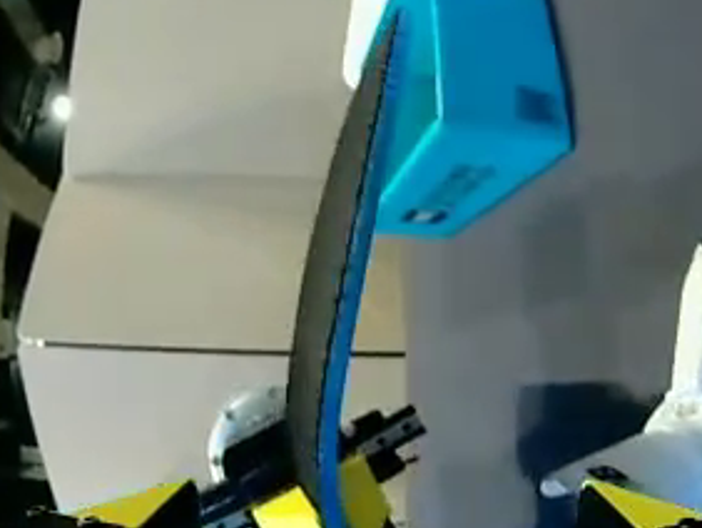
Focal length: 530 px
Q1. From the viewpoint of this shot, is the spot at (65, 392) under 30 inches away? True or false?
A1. false

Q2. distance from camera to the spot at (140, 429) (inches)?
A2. It's roughly 65.3 inches from the lens.

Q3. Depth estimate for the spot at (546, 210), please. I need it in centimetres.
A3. It's 52.5 centimetres away.

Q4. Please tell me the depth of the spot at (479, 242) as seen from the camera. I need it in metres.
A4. The depth is 0.690 metres.

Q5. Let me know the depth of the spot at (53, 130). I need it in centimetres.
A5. It's 501.5 centimetres away.

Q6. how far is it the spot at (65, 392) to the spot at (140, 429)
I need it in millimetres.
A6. My estimate is 297 millimetres.

